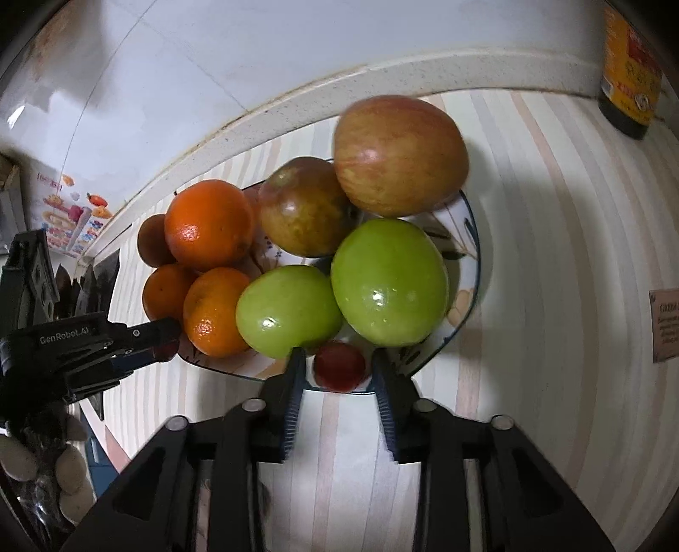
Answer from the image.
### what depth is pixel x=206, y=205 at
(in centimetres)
~16.0 cm

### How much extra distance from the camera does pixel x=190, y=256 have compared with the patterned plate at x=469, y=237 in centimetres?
~4.8 cm

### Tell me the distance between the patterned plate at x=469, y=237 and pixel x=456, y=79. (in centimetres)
~17.7 cm

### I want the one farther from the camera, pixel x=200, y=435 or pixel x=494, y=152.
pixel x=494, y=152

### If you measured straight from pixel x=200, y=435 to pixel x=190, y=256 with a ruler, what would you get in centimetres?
~14.2 cm

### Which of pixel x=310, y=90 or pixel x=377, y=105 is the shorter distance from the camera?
pixel x=377, y=105

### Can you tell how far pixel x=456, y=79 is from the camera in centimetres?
~16.4 cm

